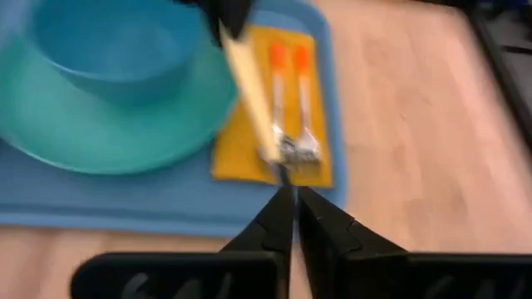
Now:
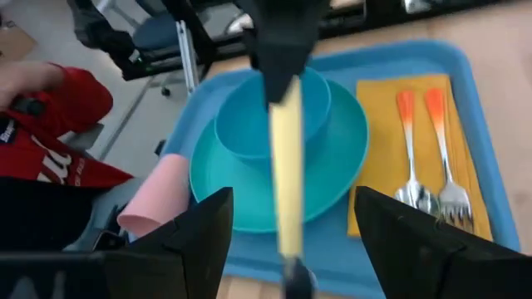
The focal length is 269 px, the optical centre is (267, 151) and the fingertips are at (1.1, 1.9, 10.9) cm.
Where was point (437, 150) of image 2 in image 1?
[299, 102]
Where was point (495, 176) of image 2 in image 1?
[339, 131]
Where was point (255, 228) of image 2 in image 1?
[85, 168]
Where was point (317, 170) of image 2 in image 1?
[178, 107]
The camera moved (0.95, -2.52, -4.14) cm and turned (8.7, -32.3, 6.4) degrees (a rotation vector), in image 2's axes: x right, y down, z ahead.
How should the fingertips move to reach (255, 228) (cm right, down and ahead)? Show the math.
Same point in image 1: (85, 168)
Lens distortion: small
Corrected for the turn = (85, 168) rotated by (-8.7, 32.3, -6.4) degrees = (261, 214)
Parallax in y = 214 - 228 = -14 px
Pixels from centre = 214 - 151 = 63 px
Depth = (focal length * move down - pixels from centre * move ahead) / parallax = (269 * (-2.52) - 63 * (-4.14)) / (-14) = (-677.88 - (-260.82)) / (-14) = -417.06 / (-14) = 29.8 cm
Right of the camera = (x - centre x) * depth / focal length = (255 - 267) * 29.8 / 269 = -1.3 cm
Down from the camera = (y - centre y) * depth / focal length = (228 - 151) * 29.8 / 269 = 8.5 cm
Offset = (right, down, depth) - fingertips = (-1.3, 8.5, 29.8) - (1.1, 1.9, 10.9) = (-2.4, 6.6, 18.9) cm
Between the fingers? no
